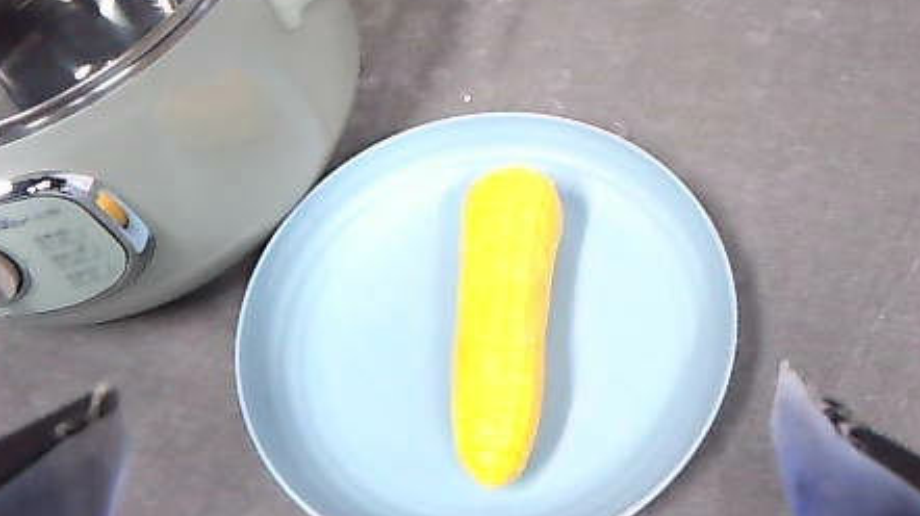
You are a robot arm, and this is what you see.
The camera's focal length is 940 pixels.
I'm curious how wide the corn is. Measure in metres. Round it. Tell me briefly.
Measured across, the corn comes to 0.03m.
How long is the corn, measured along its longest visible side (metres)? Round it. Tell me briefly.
The estimate for the length of the corn is 0.13m.
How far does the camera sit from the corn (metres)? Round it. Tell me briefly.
Measured from the camera, the corn is 0.38m away.
